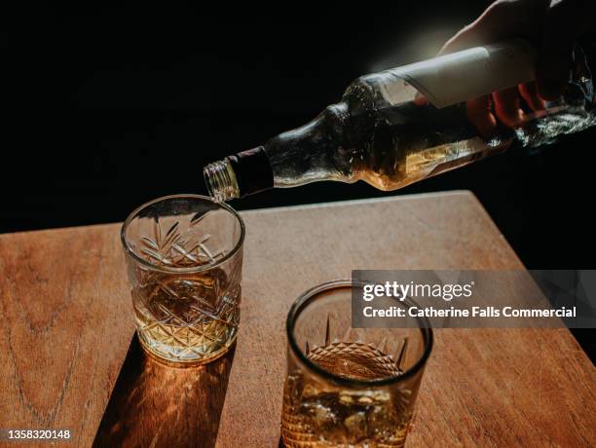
How wide is the whisky bottle, so I know how far to open the claw? Report lengths in mm. 76 mm
How wide is the bottle neck @ (285,160), so I know how far to open the claw? Report lengths in mm. 36 mm
How wide is the second cut glass tumbler @ (185,277), so I know how far to open the claw? Report lengths in mm. 72 mm
How wide is the amber liquid @ (187,317), so I know how far to open the claw? Report lengths in mm. 68 mm
Could you estimate how far the amber liquid @ (187,317) is from the camera? Report lengths in mm. 662 mm
